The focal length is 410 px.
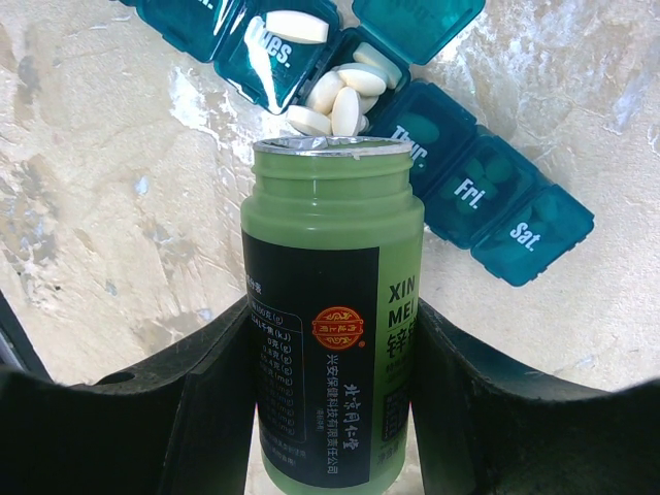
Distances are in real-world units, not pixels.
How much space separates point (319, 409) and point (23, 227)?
0.643 ft

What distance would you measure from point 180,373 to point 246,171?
0.117 m

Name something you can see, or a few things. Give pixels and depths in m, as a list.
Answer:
- green pill bottle [330, 309]: 0.096 m

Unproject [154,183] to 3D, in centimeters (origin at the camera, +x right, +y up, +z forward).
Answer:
(-8.5, 3.3, 18.6)

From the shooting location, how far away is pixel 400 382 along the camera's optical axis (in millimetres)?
113

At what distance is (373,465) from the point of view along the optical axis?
115mm

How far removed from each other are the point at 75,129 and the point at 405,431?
183 mm

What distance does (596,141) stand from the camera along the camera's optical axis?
155mm

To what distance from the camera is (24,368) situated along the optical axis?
26.6 centimetres

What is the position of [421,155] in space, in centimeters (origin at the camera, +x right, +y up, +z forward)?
(2.9, 3.5, 14.2)

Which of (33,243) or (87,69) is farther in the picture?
(33,243)

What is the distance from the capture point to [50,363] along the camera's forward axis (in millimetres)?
260

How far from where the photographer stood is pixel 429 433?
0.106 meters

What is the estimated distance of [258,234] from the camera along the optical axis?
0.097 m

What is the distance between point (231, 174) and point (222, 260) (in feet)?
0.152

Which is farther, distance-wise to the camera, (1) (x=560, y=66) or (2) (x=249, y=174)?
(2) (x=249, y=174)

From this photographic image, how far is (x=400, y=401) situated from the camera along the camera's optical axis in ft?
0.379

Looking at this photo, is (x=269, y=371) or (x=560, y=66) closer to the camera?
(x=269, y=371)
